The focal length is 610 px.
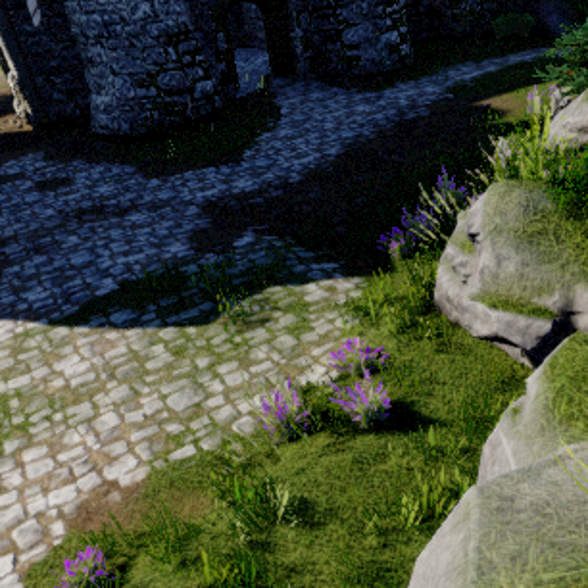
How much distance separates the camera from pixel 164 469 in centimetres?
732

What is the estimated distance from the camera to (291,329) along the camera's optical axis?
31.3 feet

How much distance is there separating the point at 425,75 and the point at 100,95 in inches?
432

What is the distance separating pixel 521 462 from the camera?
4.44 metres

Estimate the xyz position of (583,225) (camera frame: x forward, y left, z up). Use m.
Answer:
(6.43, -3.02, 0.66)

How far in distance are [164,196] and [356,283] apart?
23.5 ft

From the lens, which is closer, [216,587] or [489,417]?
[216,587]

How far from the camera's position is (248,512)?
6.04m

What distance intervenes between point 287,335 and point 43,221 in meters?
8.66

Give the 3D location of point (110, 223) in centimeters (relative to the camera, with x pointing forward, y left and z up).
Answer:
(1475, 415, 146)

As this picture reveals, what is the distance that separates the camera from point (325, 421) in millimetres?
7234

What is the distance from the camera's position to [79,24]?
20556mm

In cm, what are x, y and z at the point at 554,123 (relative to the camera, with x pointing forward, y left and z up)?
(1088, -449, 281)

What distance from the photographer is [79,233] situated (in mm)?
14259

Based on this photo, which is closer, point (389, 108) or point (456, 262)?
point (456, 262)

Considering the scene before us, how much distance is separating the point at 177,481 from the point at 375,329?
11.5 feet

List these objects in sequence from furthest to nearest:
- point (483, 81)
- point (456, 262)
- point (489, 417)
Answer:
point (483, 81), point (456, 262), point (489, 417)

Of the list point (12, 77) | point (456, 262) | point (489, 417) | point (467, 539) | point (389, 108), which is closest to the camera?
point (467, 539)

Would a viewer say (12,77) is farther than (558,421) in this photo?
Yes

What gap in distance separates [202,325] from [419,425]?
15.9ft

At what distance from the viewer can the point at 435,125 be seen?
18.2m

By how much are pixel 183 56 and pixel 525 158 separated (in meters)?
16.5

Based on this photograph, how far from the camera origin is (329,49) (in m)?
24.2
